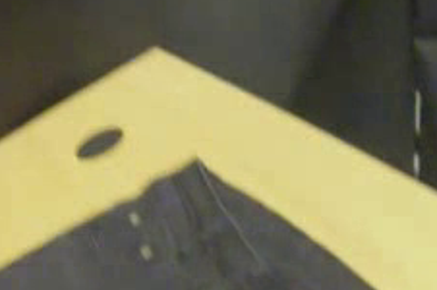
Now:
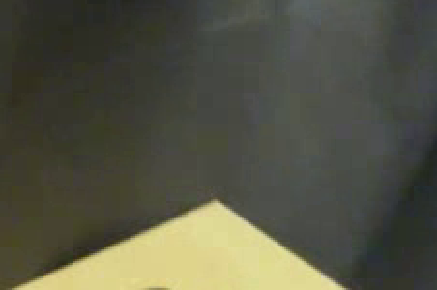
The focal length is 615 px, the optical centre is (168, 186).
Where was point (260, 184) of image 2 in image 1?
[193, 26]
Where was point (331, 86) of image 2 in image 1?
out of view
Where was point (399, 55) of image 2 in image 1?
out of view
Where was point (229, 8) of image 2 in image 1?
out of view
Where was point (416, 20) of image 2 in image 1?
out of view
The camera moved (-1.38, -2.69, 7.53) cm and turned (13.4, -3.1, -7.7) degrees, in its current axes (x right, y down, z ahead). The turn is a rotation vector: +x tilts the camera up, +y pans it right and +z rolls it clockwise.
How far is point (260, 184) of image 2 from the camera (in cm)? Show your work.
Match in image 1: (193, 26)
Lens distortion: too large to triangulate
Estimated depth ≈ 70.0 cm
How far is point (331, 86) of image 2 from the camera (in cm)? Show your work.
Match in image 1: out of view, so can't triangulate
Estimated depth ≈ 66.1 cm
